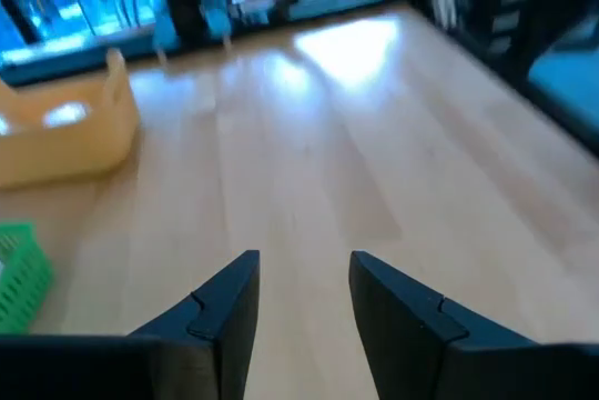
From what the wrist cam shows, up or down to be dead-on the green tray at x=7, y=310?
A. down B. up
A.
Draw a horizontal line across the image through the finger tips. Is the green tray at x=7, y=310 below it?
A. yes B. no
A.
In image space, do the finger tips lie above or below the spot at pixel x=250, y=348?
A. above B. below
A.
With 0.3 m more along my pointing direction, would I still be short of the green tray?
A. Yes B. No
B.
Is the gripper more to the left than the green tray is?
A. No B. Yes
A.
